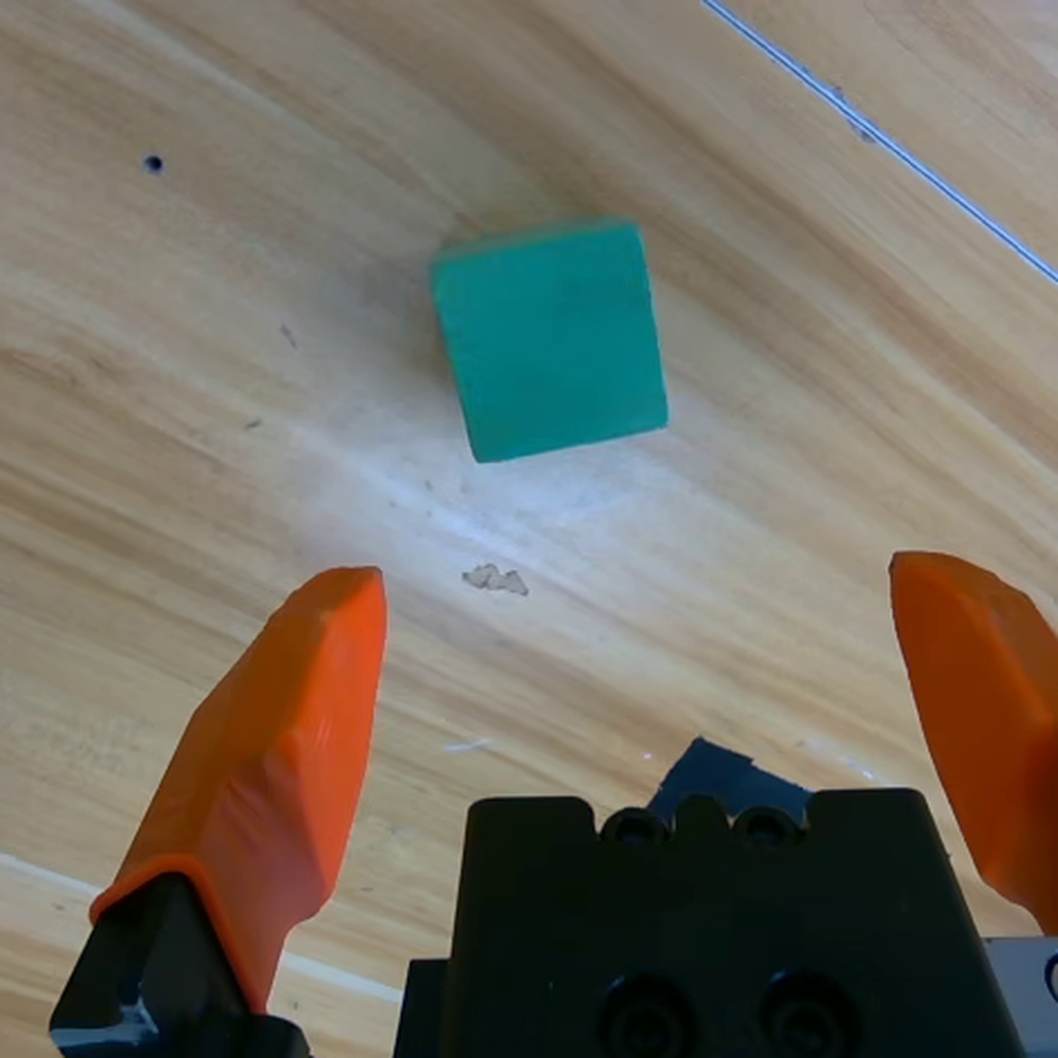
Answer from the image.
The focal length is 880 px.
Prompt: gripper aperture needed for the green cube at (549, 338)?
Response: 4.0 centimetres

